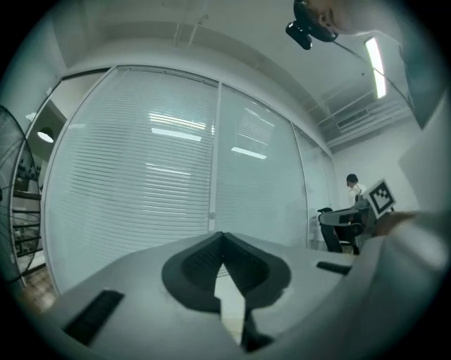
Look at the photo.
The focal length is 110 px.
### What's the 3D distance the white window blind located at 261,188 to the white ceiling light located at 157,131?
distance from the white window blind located at 261,188 to the white ceiling light located at 157,131 is roughly 777 millimetres

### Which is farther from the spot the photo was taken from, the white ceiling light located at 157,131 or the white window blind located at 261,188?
Of the white ceiling light located at 157,131 and the white window blind located at 261,188, the more distant from the viewpoint is the white window blind.

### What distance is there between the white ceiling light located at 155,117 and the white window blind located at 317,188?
From the white ceiling light located at 155,117 to the white window blind located at 317,188 it is 1973 millimetres.

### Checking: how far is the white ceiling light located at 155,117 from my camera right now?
Relative to the camera, the white ceiling light located at 155,117 sits at a depth of 531 millimetres.

